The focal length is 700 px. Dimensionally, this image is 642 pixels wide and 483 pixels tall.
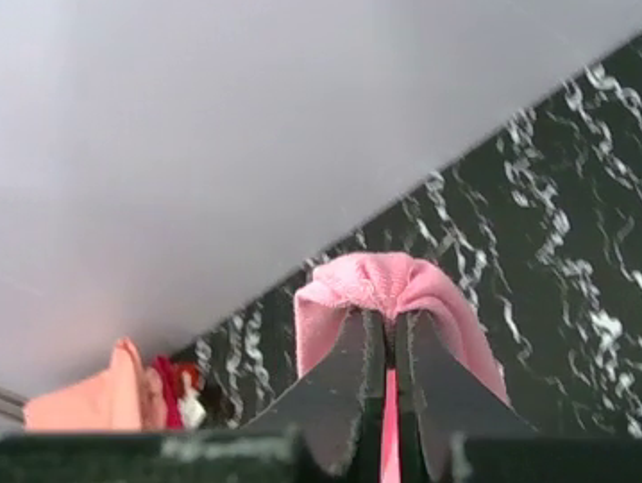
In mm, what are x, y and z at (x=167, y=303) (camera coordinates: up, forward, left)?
(-92, 1084, 227)

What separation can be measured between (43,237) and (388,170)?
1.527 feet

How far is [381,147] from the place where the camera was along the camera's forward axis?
3.059 feet

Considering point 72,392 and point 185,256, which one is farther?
point 72,392

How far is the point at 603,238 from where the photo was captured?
0.725 metres

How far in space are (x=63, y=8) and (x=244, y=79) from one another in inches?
7.99

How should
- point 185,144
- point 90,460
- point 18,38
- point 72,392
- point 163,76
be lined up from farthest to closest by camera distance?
point 72,392, point 185,144, point 163,76, point 18,38, point 90,460

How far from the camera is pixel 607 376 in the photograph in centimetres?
64.4

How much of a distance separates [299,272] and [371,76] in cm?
33.4

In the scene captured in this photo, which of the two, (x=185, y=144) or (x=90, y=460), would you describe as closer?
(x=90, y=460)

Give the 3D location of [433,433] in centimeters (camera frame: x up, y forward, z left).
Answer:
(-2.1, 7.7, -1.3)

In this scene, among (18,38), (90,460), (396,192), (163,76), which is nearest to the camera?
(90,460)

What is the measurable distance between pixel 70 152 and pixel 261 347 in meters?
0.369

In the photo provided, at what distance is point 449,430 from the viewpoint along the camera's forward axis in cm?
7.9

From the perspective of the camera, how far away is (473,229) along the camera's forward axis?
863 millimetres

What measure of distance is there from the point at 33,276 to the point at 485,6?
2.302 ft

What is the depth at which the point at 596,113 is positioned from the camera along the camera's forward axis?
82.4 cm

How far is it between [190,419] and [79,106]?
45.5 centimetres

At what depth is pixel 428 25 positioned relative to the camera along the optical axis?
815mm

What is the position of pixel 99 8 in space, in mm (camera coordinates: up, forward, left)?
(246, 756, 231)

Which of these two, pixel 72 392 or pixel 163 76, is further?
pixel 72 392

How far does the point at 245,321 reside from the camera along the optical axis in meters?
1.085

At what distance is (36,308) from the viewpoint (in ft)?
3.462
